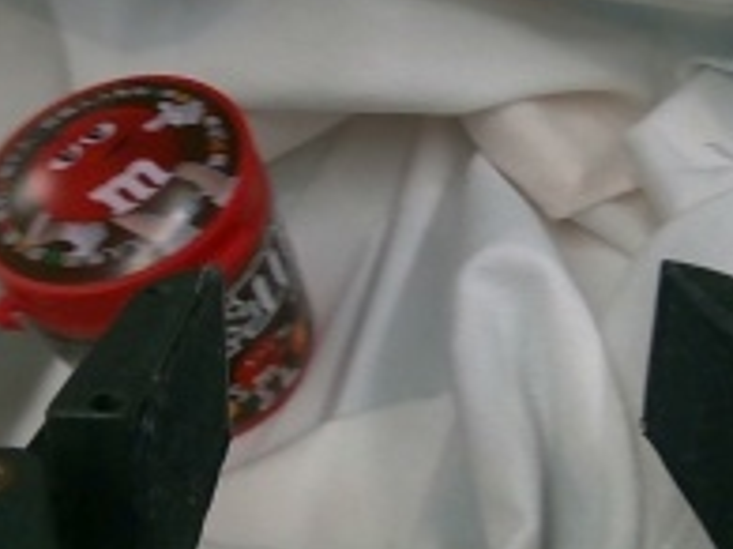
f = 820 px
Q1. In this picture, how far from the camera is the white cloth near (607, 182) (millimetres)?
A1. 225 mm.

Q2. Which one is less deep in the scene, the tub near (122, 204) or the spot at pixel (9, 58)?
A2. The tub near (122, 204).

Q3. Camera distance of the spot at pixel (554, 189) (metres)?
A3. 0.226 m.

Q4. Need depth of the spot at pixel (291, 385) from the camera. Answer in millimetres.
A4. 218 mm.

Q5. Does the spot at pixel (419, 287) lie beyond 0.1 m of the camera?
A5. Yes.

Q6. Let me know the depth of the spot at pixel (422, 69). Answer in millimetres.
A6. 228 mm.

